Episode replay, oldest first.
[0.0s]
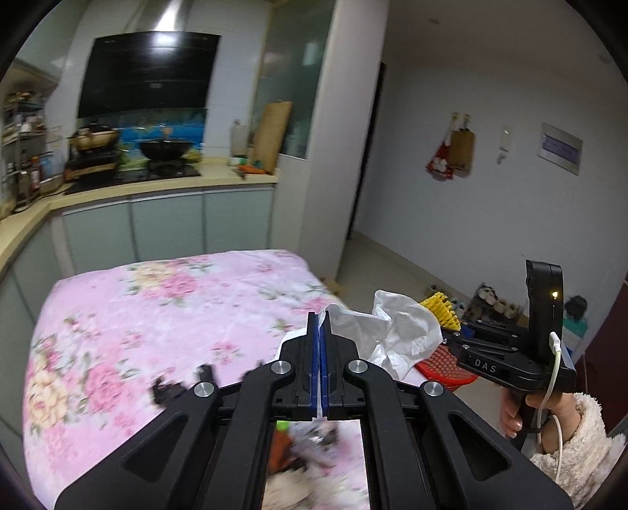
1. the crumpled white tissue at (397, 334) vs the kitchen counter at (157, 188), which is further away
Of the two, the crumpled white tissue at (397, 334) and the kitchen counter at (157, 188), the farther is the kitchen counter.
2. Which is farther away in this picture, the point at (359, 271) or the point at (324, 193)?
For the point at (359, 271) versus the point at (324, 193), the deeper object is the point at (359, 271).
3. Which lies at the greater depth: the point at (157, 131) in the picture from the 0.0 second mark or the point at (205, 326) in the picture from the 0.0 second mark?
Of the point at (157, 131) in the picture from the 0.0 second mark and the point at (205, 326) in the picture from the 0.0 second mark, the one with the larger depth is the point at (157, 131) in the picture from the 0.0 second mark.
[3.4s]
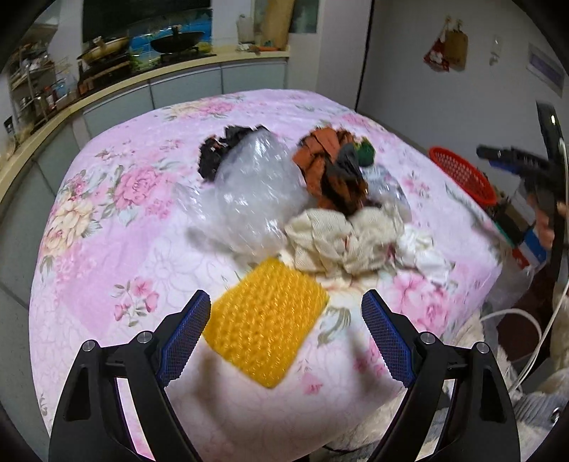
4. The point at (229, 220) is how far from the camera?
The photo places the point at (229, 220) at a depth of 6 inches.
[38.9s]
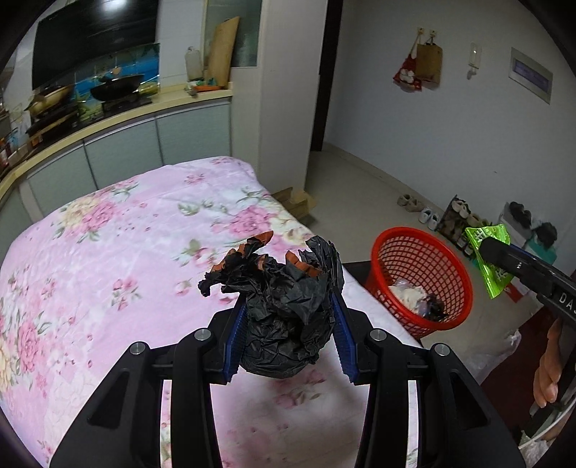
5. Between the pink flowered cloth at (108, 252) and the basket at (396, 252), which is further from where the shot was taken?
For the basket at (396, 252) versus the pink flowered cloth at (108, 252), the deeper object is the basket.
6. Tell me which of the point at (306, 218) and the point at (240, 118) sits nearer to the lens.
In the depth comparison of the point at (306, 218) and the point at (240, 118), the closer one is the point at (240, 118).
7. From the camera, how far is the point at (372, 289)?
The camera is separated from the point at (372, 289) by 13 inches.
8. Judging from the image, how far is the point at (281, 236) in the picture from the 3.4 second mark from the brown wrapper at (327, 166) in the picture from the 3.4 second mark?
The brown wrapper at (327, 166) in the picture from the 3.4 second mark lies at a distance from the point at (281, 236) in the picture from the 3.4 second mark of about 2 inches.
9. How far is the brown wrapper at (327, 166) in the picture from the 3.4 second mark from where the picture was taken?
The brown wrapper at (327, 166) in the picture from the 3.4 second mark is at a depth of 6 inches.
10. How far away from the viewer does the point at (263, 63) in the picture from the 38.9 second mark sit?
Along the camera's viewing axis, the point at (263, 63) in the picture from the 38.9 second mark is 26 inches out.
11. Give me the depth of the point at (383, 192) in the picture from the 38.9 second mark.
Looking through the camera, the point at (383, 192) in the picture from the 38.9 second mark is about 72 inches away.
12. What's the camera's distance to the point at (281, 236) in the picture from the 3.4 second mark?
The distance from the camera to the point at (281, 236) in the picture from the 3.4 second mark is 6 inches.
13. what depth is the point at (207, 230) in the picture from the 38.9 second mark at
The z-distance from the camera to the point at (207, 230) in the picture from the 38.9 second mark is 12 inches.
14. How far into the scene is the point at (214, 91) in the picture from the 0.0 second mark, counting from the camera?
The camera is separated from the point at (214, 91) in the picture from the 0.0 second mark by 47 inches.
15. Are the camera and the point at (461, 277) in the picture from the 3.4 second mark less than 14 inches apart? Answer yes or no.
yes
